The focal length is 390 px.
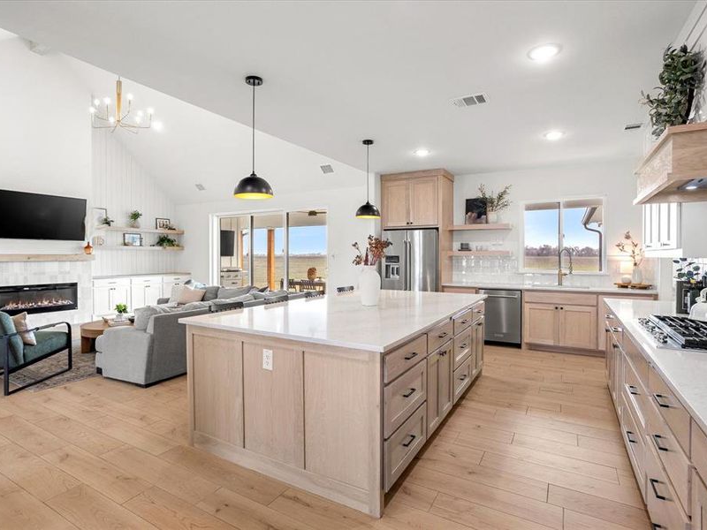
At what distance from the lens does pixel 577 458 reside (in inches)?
102

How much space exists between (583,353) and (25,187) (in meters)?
9.03

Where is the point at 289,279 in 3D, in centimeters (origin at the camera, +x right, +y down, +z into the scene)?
(-133, 30, 810)

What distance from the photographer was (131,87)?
23.1 feet

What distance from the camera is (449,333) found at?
10.1ft

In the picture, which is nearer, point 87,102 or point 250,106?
point 250,106

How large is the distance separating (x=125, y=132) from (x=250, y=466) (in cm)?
812

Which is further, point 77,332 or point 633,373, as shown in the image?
point 77,332

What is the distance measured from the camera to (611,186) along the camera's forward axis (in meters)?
5.55

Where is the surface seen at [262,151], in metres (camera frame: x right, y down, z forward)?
(-1.64, -2.06, 7.07)

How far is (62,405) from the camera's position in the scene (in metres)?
3.43

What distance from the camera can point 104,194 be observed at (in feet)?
26.7

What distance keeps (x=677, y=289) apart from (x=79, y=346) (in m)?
7.07

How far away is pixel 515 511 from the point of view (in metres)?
2.06

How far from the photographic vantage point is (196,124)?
7.04 m

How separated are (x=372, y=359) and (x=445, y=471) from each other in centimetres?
103

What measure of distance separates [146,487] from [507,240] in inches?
222

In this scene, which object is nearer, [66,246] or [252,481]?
[252,481]

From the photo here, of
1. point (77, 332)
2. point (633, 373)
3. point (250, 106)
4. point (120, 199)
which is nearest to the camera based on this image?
point (633, 373)

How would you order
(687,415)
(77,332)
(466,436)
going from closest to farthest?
(687,415), (466,436), (77,332)

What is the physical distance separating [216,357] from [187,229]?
7743mm

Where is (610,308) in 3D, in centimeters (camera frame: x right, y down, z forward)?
(222, 38, 340)

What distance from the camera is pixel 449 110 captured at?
363 centimetres
